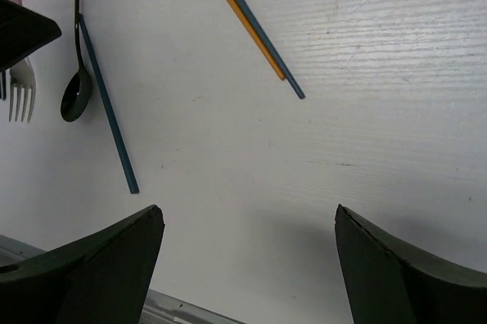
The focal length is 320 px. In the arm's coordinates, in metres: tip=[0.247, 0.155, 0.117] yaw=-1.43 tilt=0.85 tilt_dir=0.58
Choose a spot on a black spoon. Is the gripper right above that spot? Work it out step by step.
Black spoon: at (77, 94)
Spot straight below the gripper: (314, 182)
Gap right in the image: about -0.240 m
Gap up in the image: about 0.074 m
Image right, in the arm's axes = (cos(yaw), sin(yaw)) = (cos(-1.43), sin(-1.43)) = (0.140, -0.990)
Image up, in the arm's axes = (-sin(yaw), cos(yaw)) = (0.990, 0.140)
Move = gap right * image right + gap up * image up = -0.240 * (0.140, -0.990) + 0.074 * (0.990, 0.140) = (0.040, 0.248) m
New position = tip + move = (0.247, 0.155) + (0.040, 0.248) = (0.287, 0.403) m
Distance to move = sqrt(0.040^2 + 0.248^2) = 0.251 m
Lined up (within 0.02 m)? 0.251 >= 0.02, so no
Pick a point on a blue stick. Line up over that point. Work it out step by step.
Blue stick: at (126, 164)
Spot straight below the gripper: (314, 182)
Gap right in the image: about -0.192 m
Gap up in the image: about 0.005 m
Image right, in the arm's axes = (cos(yaw), sin(yaw)) = (cos(-1.43), sin(-1.43)) = (0.140, -0.990)
Image up, in the arm's axes = (-sin(yaw), cos(yaw)) = (0.990, 0.140)
Move = gap right * image right + gap up * image up = -0.192 * (0.140, -0.990) + 0.005 * (0.990, 0.140) = (-0.022, 0.191) m
New position = tip + move = (0.247, 0.155) + (-0.022, 0.191) = (0.225, 0.346) m
Distance to move = sqrt((-0.022)^2 + 0.191^2) = 0.192 m
Already lined up (within 0.02 m)? 0.192 >= 0.02, so no
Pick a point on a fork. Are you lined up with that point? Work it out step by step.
Fork: at (20, 74)
Spot straight below the gripper: (314, 182)
Gap right in the image: about -0.350 m
Gap up in the image: about 0.103 m
Image right, in the arm's axes = (cos(yaw), sin(yaw)) = (cos(-1.43), sin(-1.43)) = (0.140, -0.990)
Image up, in the arm's axes = (-sin(yaw), cos(yaw)) = (0.990, 0.140)
Move = gap right * image right + gap up * image up = -0.350 * (0.140, -0.990) + 0.103 * (0.990, 0.140) = (0.053, 0.361) m
New position = tip + move = (0.247, 0.155) + (0.053, 0.361) = (0.300, 0.516) m
Distance to move = sqrt(0.053^2 + 0.361^2) = 0.365 m
Lined up (within 0.02 m)? 0.365 >= 0.02, so no
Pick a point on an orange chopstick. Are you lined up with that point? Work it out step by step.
Orange chopstick: at (232, 0)
Spot straight below the gripper: (314, 182)
Gap right in the image: about -0.067 m
Gap up in the image: about 0.139 m
Image right, in the arm's axes = (cos(yaw), sin(yaw)) = (cos(-1.43), sin(-1.43)) = (0.140, -0.990)
Image up, in the arm's axes = (-sin(yaw), cos(yaw)) = (0.990, 0.140)
Move = gap right * image right + gap up * image up = -0.067 * (0.140, -0.990) + 0.139 * (0.990, 0.140) = (0.128, 0.086) m
New position = tip + move = (0.247, 0.155) + (0.128, 0.086) = (0.375, 0.241) m
Distance to move = sqrt(0.128^2 + 0.086^2) = 0.154 m
Lined up (within 0.02 m)? 0.154 >= 0.02, so no
